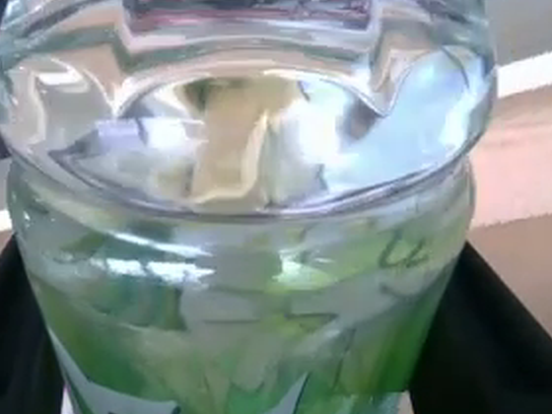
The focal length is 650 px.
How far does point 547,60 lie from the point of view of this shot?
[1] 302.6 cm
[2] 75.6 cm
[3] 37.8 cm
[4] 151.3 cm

3

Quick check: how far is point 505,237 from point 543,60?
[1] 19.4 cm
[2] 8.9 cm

1

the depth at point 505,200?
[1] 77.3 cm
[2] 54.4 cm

2

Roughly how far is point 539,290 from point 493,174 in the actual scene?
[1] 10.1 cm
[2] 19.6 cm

1

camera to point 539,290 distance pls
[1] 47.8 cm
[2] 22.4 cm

1

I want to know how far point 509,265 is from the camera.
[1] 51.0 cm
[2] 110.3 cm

1

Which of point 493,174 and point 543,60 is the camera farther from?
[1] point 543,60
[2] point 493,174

2

